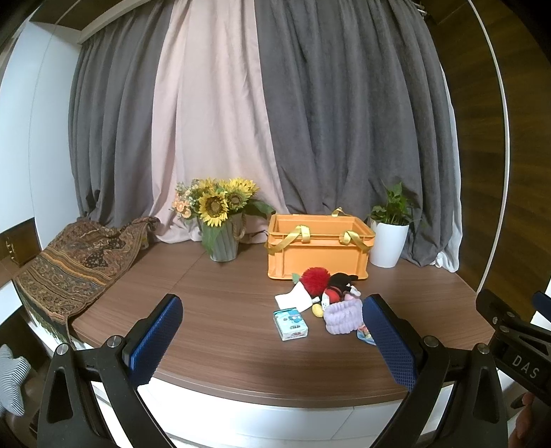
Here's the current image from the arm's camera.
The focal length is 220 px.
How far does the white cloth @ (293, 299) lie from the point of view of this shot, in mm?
492 mm
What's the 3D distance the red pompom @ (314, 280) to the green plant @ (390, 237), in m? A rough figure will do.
0.30 m
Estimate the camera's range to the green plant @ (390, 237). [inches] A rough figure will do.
24 in
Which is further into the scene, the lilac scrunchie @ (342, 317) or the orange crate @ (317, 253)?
The orange crate
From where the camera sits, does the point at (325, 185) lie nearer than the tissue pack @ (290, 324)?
No
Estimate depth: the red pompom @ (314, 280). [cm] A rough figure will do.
49 cm
